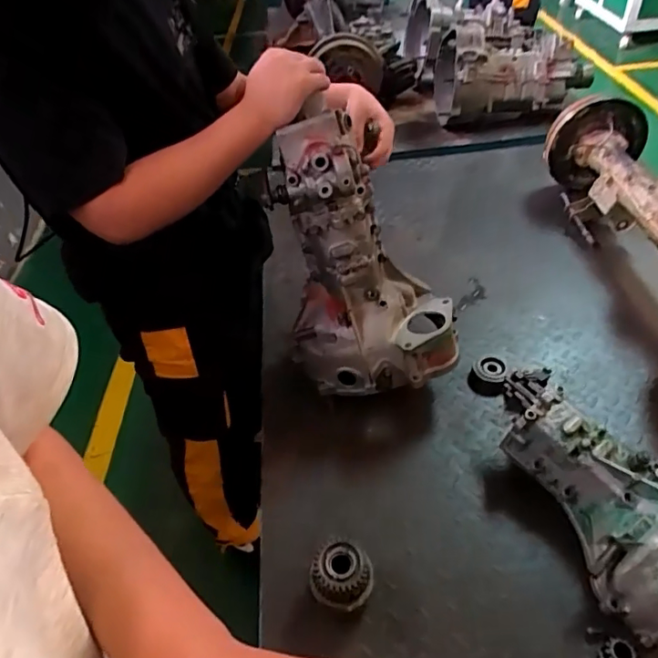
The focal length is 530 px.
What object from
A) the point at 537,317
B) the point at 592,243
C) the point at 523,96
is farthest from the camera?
the point at 523,96

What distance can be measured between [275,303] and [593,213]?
2.563 feet

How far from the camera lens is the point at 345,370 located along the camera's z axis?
845 millimetres

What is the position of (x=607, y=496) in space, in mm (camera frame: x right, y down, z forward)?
(371, 223, 704)

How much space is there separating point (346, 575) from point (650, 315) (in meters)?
1.015

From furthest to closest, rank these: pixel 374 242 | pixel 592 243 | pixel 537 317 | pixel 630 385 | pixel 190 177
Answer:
1. pixel 592 243
2. pixel 537 317
3. pixel 630 385
4. pixel 374 242
5. pixel 190 177

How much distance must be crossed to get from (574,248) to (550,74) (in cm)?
68.9

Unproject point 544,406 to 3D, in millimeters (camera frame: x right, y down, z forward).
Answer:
(311, 113, 762)

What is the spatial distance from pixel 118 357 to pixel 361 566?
0.574 metres

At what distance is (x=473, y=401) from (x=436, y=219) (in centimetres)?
55.0

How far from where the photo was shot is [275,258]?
1.257 m

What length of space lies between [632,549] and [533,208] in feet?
2.944

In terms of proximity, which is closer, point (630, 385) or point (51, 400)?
point (51, 400)

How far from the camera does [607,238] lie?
1250mm

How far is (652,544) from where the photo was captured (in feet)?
2.063

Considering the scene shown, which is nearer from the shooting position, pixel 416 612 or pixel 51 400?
pixel 51 400

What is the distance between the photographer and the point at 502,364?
3.088ft

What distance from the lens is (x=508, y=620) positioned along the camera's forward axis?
666mm

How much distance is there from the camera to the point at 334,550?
660 millimetres

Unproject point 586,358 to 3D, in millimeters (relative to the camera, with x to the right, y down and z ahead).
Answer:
(477, 55, 977)

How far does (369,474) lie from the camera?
0.826 meters

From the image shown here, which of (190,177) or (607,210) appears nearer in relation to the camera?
(190,177)

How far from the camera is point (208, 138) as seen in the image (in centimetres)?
64.0
